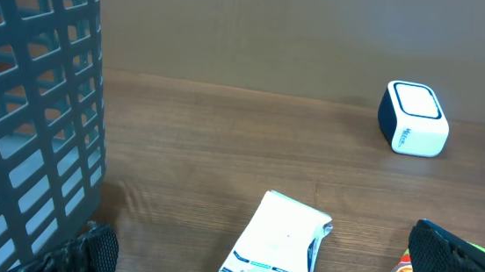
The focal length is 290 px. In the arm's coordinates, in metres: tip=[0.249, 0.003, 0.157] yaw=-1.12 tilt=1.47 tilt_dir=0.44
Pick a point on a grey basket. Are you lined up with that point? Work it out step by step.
Grey basket: pixel (45, 144)
Where the gripper would land if it went straight down: below the image
Error right in the image ≈ -0.141 m
Error up in the image ≈ 0.094 m
Image right, in the arm's axes = (cos(yaw), sin(yaw)) = (cos(-1.12), sin(-1.12)) = (0.436, -0.900)
Image up, in the arm's axes = (-sin(yaw), cos(yaw)) = (0.900, 0.436)
Move = error right · image right + error up · image up = -0.141 · (0.436, -0.900) + 0.094 · (0.900, 0.436) = (0.023, 0.168) m
New position = tip + move = (0.249, 0.003) + (0.023, 0.168) = (0.272, 0.171) m
Distance to move = √(0.023² + 0.168²) = 0.170 m
Lined up (within 0.02 m)? 0.170 ≥ 0.02, so no
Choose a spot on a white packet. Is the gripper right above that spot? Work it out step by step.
White packet: pixel (267, 267)
Where the gripper would land if it went straight down: below the image
Error right in the image ≈ 0.024 m
Error up in the image ≈ 0.088 m
Image right, in the arm's axes = (cos(yaw), sin(yaw)) = (cos(-1.12), sin(-1.12)) = (0.436, -0.900)
Image up, in the arm's axes = (-sin(yaw), cos(yaw)) = (0.900, 0.436)
Move = error right · image right + error up · image up = 0.024 · (0.436, -0.900) + 0.088 · (0.900, 0.436) = (0.090, 0.017) m
New position = tip + move = (0.249, 0.003) + (0.090, 0.017) = (0.339, 0.020) m
Distance to move = √(0.090² + 0.017²) = 0.092 m
Lined up (within 0.02 m)? 0.092 ≥ 0.02, so no
